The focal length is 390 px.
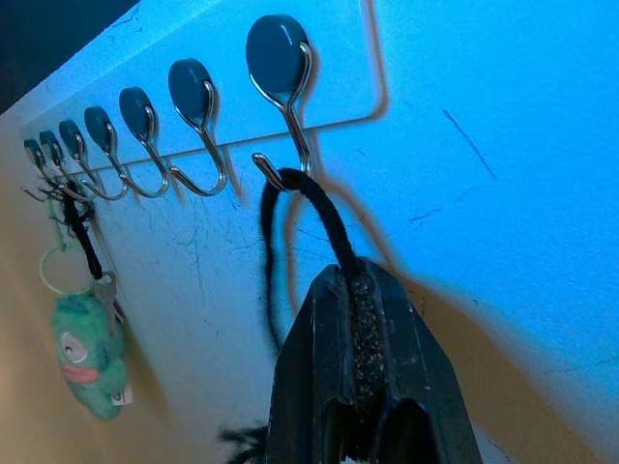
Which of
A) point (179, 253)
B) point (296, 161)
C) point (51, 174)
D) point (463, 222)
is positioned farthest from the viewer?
point (51, 174)

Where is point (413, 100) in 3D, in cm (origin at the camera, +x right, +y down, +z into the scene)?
(2.2, -2.8, 8.5)

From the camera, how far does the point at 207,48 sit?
0.377ft

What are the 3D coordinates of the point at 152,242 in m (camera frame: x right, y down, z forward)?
(-0.082, 0.008, 0.203)

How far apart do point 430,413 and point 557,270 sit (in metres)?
0.042

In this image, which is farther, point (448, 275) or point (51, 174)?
point (51, 174)

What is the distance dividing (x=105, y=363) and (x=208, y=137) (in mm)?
222

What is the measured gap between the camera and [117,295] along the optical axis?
27.1 centimetres

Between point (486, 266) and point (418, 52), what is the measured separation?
0.163 feet

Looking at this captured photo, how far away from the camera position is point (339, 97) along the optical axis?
0.309 ft

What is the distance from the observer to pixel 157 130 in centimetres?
15.1

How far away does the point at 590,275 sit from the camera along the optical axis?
7.8 cm

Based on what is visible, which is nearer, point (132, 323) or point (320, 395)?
point (320, 395)

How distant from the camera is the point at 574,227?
0.076 metres

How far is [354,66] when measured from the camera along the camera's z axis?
3.50 inches

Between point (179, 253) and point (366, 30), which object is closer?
point (366, 30)

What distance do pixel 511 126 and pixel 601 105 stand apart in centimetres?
1.4

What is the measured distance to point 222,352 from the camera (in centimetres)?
20.2

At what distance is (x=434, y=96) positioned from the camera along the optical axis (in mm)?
82

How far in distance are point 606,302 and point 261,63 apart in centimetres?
9.4

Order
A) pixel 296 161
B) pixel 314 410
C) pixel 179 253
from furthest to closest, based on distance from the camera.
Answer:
1. pixel 179 253
2. pixel 296 161
3. pixel 314 410

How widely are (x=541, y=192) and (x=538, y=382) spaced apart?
0.158ft

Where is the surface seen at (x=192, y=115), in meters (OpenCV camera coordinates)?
(-0.039, -0.037, 0.129)
